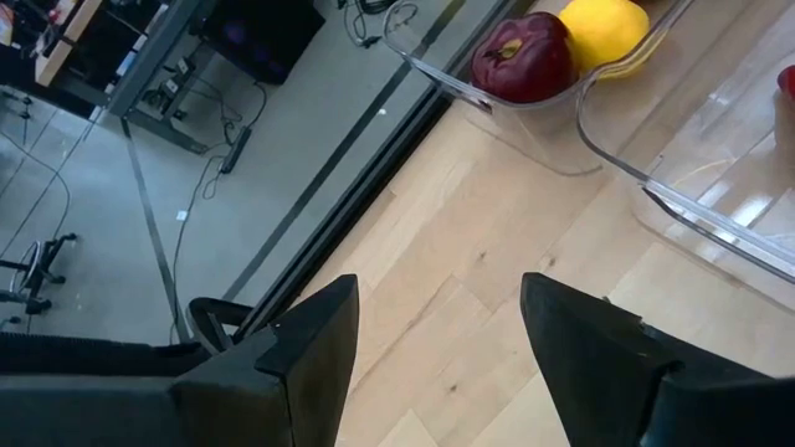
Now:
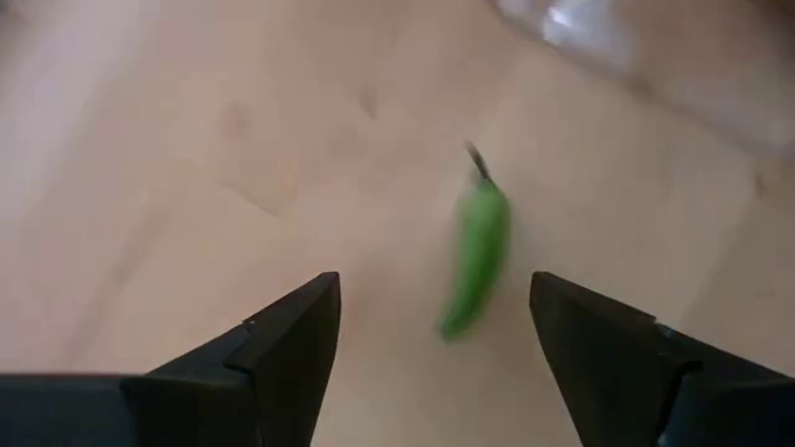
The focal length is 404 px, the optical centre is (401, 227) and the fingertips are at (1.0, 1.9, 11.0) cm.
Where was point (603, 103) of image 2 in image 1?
[700, 283]
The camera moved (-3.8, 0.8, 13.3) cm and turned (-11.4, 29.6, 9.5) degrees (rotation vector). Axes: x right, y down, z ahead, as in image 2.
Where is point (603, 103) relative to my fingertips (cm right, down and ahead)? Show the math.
In image 1: (700, 283)
Lens distortion: small
Corrected for the turn = (700, 283) rotated by (11.4, -29.6, -9.5) degrees = (448, 173)
Parallax in x = 448 - 603 = -155 px
Pixels from centre = 448 - 401 = 47 px
Depth = (focal length · move right - pixels from centre · move ahead) / parallax = (404 · (-3.8) - 47 · 13.3) / (-155) = (-1535.2 - 625.1) / (-155) = -2160.3 / (-155) = 13.9 cm
Right of the camera = (x - centre x) · depth / focal length = (603 - 401) · 13.9 / 404 = 7.0 cm
Down from the camera = (y - centre y) · depth / focal length = (103 - 227) · 13.9 / 404 = -4.3 cm
Offset = (right, down, depth) - fingertips = (7.0, -4.3, 13.9) - (1.0, 1.9, 11.0) = (6.0, -6.2, 2.9) cm
If I closed now, would that point be between the fingertips? no
